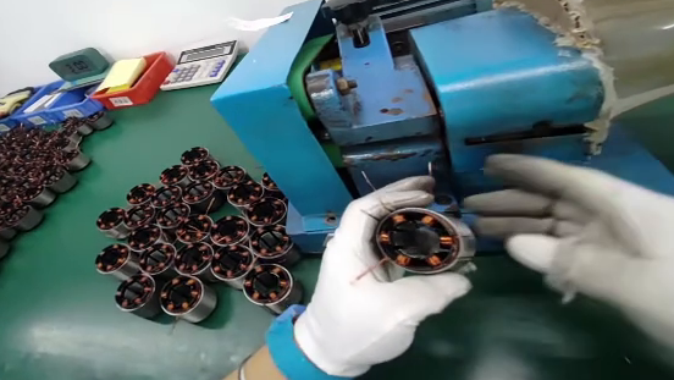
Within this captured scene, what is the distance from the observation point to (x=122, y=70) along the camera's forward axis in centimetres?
76.6

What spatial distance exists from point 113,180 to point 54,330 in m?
0.33

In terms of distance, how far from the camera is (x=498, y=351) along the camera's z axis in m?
0.44

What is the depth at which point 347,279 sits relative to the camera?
0.24 m

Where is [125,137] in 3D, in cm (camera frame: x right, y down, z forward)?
(-43.9, -14.1, 71.4)

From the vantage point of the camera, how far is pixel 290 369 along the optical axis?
0.817ft

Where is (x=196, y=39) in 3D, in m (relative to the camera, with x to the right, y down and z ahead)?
(-0.332, -0.484, 0.822)

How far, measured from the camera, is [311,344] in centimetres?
25.0

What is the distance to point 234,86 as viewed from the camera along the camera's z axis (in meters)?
0.23

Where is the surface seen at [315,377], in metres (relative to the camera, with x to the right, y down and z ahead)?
(-0.017, 0.136, 0.248)

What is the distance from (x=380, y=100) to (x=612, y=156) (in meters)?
0.18

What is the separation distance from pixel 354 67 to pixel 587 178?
0.17 m

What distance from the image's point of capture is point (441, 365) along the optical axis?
43.7cm

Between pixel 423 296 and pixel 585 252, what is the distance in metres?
0.07

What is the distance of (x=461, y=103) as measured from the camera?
241mm

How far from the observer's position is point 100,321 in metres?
0.40

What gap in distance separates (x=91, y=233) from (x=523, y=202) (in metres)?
0.54
